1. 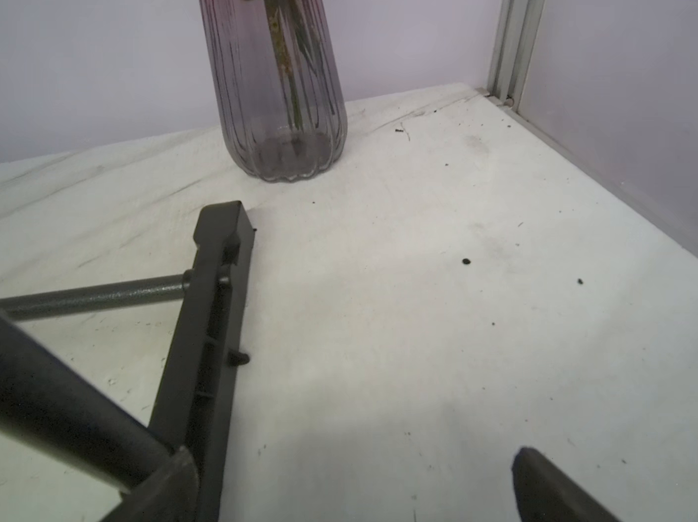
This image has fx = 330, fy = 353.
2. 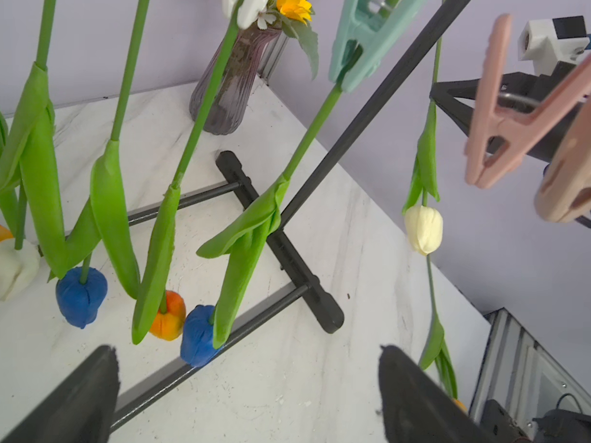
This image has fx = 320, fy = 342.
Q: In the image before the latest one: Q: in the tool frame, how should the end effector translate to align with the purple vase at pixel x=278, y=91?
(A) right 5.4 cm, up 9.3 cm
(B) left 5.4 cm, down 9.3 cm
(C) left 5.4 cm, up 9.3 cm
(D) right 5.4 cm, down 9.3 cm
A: C
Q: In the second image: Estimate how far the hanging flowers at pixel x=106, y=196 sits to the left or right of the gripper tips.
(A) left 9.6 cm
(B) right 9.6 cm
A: A
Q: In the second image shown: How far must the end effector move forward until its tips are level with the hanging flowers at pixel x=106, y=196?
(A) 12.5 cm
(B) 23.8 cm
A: A
